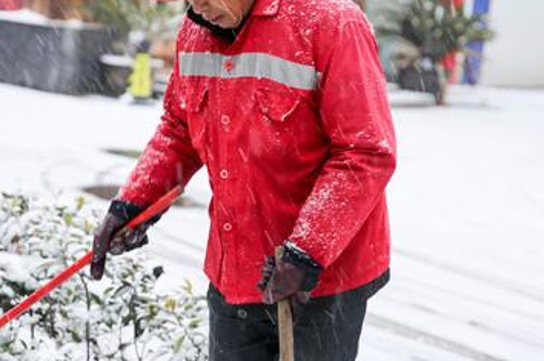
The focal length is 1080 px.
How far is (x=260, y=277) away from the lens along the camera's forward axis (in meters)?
2.82

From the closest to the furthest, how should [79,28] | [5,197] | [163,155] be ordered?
[163,155]
[5,197]
[79,28]

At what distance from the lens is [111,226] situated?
3.19m

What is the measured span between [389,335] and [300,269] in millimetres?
3553

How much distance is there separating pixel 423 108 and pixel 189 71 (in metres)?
16.7

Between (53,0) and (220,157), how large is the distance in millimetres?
14559

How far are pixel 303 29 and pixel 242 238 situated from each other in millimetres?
568

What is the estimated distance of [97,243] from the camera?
125 inches

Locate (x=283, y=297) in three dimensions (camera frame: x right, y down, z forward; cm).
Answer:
(3, 28, 262)

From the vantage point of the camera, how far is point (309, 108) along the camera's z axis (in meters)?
2.73

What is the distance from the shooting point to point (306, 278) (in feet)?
8.51

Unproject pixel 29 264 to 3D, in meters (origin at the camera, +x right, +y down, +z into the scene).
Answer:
(-0.98, 0.34, 4.33)

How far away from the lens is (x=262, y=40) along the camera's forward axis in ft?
8.96

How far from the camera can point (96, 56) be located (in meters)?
16.4

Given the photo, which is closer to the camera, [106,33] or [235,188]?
[235,188]

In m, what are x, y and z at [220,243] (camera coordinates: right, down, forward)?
(-0.14, 0.17, 2.93)

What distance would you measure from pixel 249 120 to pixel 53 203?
8.08ft

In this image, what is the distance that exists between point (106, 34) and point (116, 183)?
7767 millimetres

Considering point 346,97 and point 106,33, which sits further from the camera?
point 106,33

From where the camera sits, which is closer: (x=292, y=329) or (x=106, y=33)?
(x=292, y=329)

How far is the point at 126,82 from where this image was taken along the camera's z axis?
16.8 meters

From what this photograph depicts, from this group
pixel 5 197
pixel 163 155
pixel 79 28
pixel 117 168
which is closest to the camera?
pixel 163 155

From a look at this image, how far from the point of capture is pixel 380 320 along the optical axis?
633 cm
